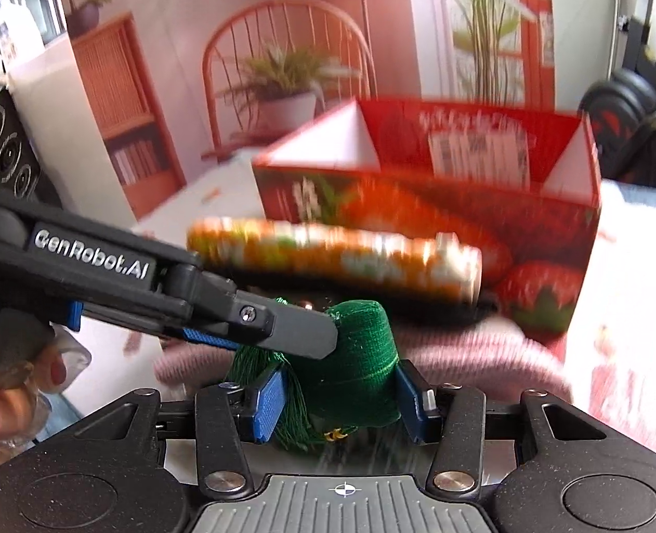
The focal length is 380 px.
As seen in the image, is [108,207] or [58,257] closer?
[58,257]

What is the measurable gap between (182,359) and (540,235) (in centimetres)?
27.0

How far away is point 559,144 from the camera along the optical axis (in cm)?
38.9

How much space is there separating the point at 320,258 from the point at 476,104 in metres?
0.333

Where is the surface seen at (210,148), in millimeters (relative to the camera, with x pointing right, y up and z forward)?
(-315, 314, 975)

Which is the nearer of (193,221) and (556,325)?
(556,325)

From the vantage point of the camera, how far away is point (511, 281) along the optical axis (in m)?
0.287

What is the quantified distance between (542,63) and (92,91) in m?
1.201

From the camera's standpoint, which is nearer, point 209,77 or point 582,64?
point 209,77

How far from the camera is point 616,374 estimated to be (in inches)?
9.58

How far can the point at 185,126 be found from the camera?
928 mm

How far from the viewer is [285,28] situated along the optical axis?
791 mm

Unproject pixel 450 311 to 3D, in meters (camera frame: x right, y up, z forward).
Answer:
(0.073, -0.026, 0.223)

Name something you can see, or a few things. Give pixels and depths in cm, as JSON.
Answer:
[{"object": "printed backdrop", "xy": [281, 43], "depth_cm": 81.6}, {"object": "pink knit", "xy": [489, 345], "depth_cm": 20.7}, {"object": "exercise bike", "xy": [645, 111], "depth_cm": 73.8}, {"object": "open red box", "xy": [437, 194], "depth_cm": 28.0}, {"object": "orange patterned cushion", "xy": [333, 251], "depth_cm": 22.2}]

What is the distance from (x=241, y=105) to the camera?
0.905 meters

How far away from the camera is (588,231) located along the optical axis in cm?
22.6

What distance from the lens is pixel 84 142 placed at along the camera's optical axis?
1.196m

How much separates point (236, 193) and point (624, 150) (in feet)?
3.516
